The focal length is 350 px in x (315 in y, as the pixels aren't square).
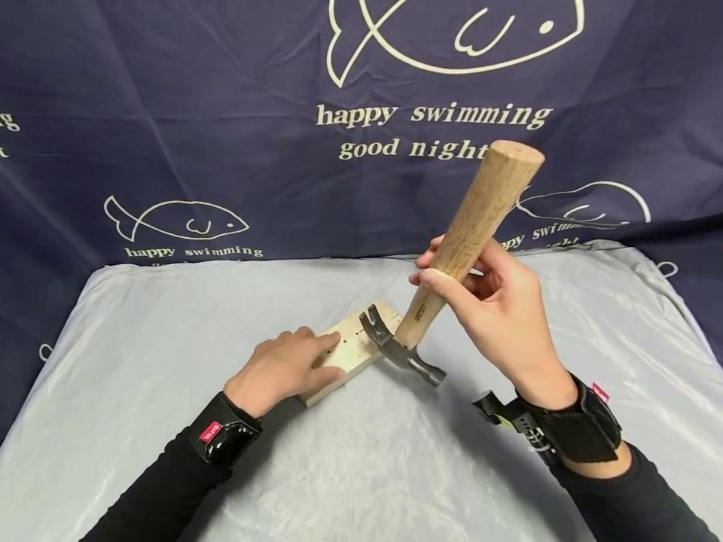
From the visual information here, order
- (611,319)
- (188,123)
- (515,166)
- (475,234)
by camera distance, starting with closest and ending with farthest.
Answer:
(515,166) < (475,234) < (188,123) < (611,319)

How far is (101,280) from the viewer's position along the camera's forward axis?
615 millimetres

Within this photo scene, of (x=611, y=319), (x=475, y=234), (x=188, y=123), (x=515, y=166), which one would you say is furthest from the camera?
(x=611, y=319)

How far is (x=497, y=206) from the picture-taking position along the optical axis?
0.260 metres

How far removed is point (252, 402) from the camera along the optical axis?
0.345 metres

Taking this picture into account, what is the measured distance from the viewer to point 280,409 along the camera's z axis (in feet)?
1.586

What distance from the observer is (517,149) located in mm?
239

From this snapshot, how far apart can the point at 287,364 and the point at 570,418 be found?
0.265 m

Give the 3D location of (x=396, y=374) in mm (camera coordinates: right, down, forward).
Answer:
(52, 174, 540)

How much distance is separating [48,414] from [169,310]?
0.227 meters

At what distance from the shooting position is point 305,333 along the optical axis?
0.482 metres

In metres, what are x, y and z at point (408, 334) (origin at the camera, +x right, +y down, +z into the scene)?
(0.054, 0.081, 0.417)

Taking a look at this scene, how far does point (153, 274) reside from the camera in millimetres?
641

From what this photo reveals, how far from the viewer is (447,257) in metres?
0.311

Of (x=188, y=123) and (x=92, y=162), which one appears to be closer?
(x=188, y=123)

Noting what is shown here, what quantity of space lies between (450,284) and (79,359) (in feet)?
1.902

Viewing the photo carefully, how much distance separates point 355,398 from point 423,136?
1.316ft

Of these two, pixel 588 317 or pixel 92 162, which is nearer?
pixel 92 162

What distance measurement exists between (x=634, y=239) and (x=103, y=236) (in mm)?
964

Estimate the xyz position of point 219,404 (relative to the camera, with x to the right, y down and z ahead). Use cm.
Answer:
(-14.5, 15.2, 34.5)

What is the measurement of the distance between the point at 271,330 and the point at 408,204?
312mm

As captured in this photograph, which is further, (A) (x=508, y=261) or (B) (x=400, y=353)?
(B) (x=400, y=353)

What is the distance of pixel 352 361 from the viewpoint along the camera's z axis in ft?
1.666
